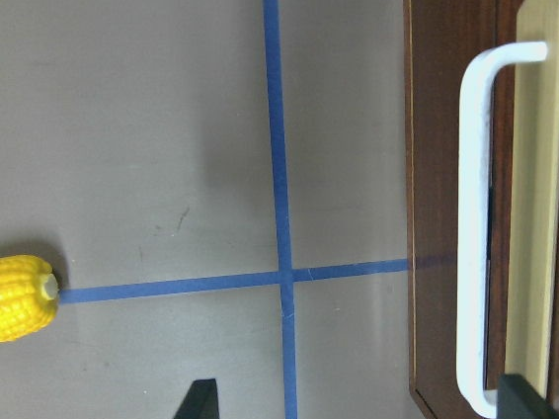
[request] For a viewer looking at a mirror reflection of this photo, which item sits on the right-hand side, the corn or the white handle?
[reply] The corn.
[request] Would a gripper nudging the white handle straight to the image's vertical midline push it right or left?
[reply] Left.
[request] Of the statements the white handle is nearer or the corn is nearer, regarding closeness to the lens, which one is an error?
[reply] The corn is nearer.
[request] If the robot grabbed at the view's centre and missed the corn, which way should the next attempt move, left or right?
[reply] Left.
